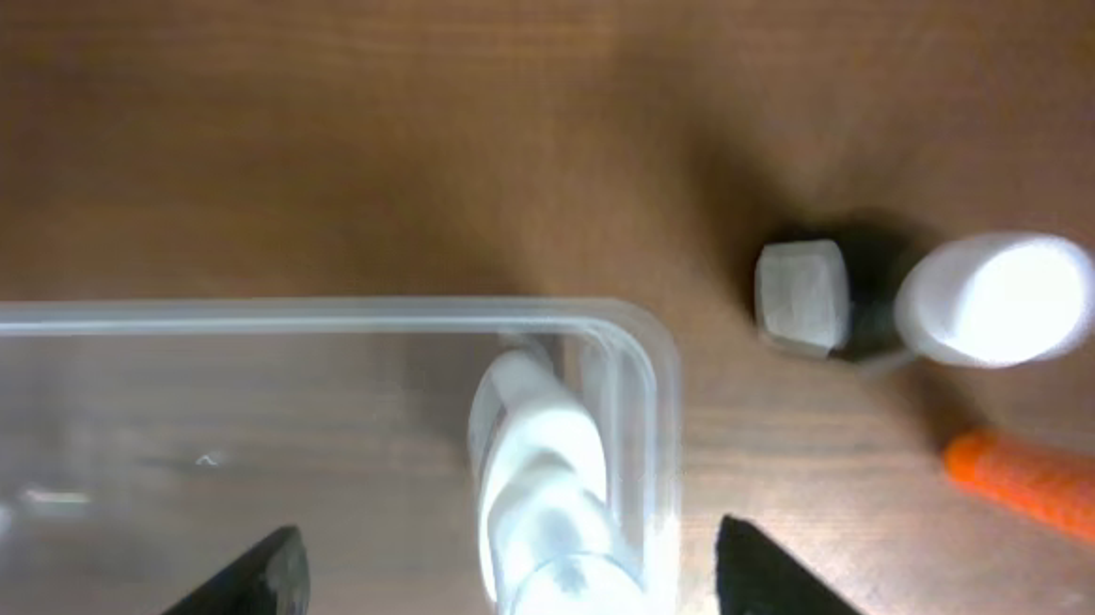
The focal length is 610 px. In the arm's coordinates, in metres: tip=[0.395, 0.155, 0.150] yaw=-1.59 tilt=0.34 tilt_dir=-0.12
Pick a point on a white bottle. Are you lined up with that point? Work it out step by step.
White bottle: pixel (557, 561)
Going straight down, the gripper lands at: (478, 435)
Error right in the image ≈ 0.015 m
Error up in the image ≈ -0.012 m
Image right, in the arm's axes = (cos(yaw), sin(yaw)) = (cos(-1.59), sin(-1.59)) = (-0.019, -1.000)
Image up, in the arm's axes = (-sin(yaw), cos(yaw)) = (1.000, -0.019)
Move = error right · image right + error up · image up = 0.015 · (-0.019, -1.000) + (-0.012) · (1.000, -0.019) = (-0.012, -0.015) m
Target = tip + move = (0.395, 0.155) + (-0.012, -0.015) = (0.383, 0.140) m
Length of the move = √((-0.012)² + (-0.015)²) = 0.019 m
Lined up (within 0.02 m)? 0.019 < 0.02, so yes
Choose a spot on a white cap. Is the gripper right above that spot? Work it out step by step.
White cap: pixel (996, 294)
Going straight down, the gripper lands at: (478, 435)
Error right in the image ≈ 0.123 m
Error up in the image ≈ 0.041 m
Image right, in the arm's axes = (cos(yaw), sin(yaw)) = (cos(-1.59), sin(-1.59)) = (-0.019, -1.000)
Image up, in the arm's axes = (-sin(yaw), cos(yaw)) = (1.000, -0.019)
Move = error right · image right + error up · image up = 0.123 · (-0.019, -1.000) + 0.041 · (1.000, -0.019) = (0.039, -0.124) m
Target = tip + move = (0.395, 0.155) + (0.039, -0.124) = (0.434, 0.031) m
Length of the move = √(0.039² + (-0.124)²) = 0.130 m
Lined up (within 0.02 m)? 0.130 ≥ 0.02, so no
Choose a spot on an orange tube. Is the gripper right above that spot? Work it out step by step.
Orange tube: pixel (1039, 478)
Going straight down, the gripper lands at: (478, 435)
Error right in the image ≈ 0.209 m
Error up in the image ≈ -0.028 m
Image right, in the arm's axes = (cos(yaw), sin(yaw)) = (cos(-1.59), sin(-1.59)) = (-0.019, -1.000)
Image up, in the arm's axes = (-sin(yaw), cos(yaw)) = (1.000, -0.019)
Move = error right · image right + error up · image up = 0.209 · (-0.019, -1.000) + (-0.028) · (1.000, -0.019) = (-0.032, -0.208) m
Target = tip + move = (0.395, 0.155) + (-0.032, -0.208) = (0.363, -0.053) m
Length of the move = √((-0.032)² + (-0.208)²) = 0.210 m
Lined up (within 0.02 m)? 0.210 ≥ 0.02, so no
